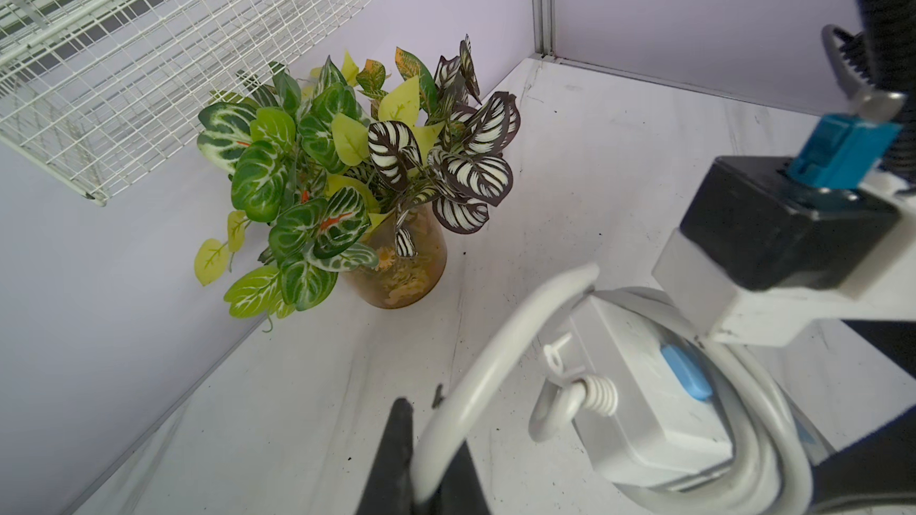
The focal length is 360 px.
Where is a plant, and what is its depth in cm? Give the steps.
Position in the image: (331, 167)
Edges: (231, 196), (505, 161)
Size in pixels = sqrt((505 - 231)^2 + (196 - 161)^2) = 276 px
Actual size ≈ 20.0 cm
Depth = focal length * actual size / size in pixels = 360 * 20.0 / 276 = 26.1 cm
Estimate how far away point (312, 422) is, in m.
0.423
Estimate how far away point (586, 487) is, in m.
0.319
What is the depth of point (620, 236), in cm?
45.1
